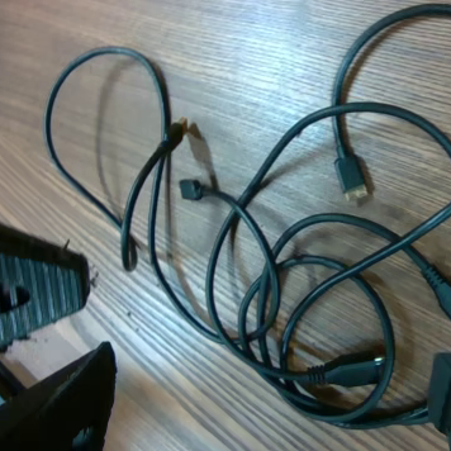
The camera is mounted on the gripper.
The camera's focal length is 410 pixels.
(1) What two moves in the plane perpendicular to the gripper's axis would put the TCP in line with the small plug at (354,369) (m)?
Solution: Move 0.042 meters to the right and 0.102 meters down.
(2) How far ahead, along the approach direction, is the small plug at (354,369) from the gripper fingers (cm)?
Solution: Still 10.6 centimeters.
